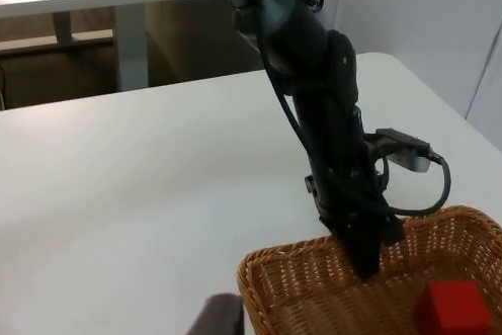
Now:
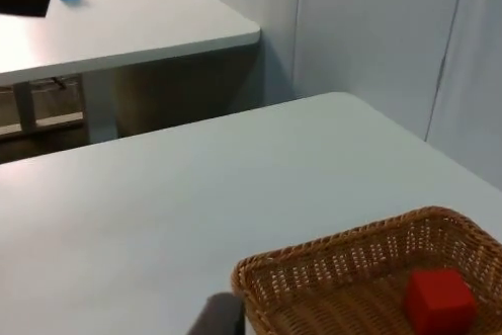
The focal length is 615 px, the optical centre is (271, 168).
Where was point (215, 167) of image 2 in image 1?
[238, 131]
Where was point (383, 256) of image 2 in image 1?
[400, 255]
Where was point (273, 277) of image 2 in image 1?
[282, 272]
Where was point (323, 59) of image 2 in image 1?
[367, 12]
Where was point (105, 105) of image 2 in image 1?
[136, 39]
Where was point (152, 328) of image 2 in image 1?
[155, 309]
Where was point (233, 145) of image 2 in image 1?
[260, 106]
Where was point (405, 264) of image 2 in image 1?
[424, 263]
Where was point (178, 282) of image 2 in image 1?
[187, 260]
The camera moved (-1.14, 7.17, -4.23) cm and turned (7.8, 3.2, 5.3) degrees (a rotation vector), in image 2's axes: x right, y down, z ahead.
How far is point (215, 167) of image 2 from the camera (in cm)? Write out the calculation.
Same point in image 1: (238, 131)
Lens distortion: small
With the camera's turn undone = (238, 131) rotated by (-7.8, -3.2, -5.3) degrees = (204, 220)
Shift in y = 220 - 167 = 53 px
Pixels from centre = 220 - 168 = 52 px
Depth = (focal length * move down - pixels from centre * move ahead) / shift = (615 * 7.17 - 52 * (-4.23)) / 53 = (4409.55 - (-219.96)) / 53 = 4629.51 / 53 = 87.3 cm
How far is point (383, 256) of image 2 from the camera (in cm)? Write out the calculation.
Same point in image 1: (400, 255)
Lens distortion: small
With the camera's turn undone = (400, 255) rotated by (-7.8, -3.2, -5.3) degrees = (379, 330)
Shift in y = 330 - 256 = 74 px
Pixels from centre = 330 - 168 = 162 px
Depth = (focal length * move down - pixels from centre * move ahead) / shift = (615 * 7.17 - 162 * (-4.23)) / 74 = (4409.55 - (-685.26)) / 74 = 5094.81 / 74 = 68.8 cm
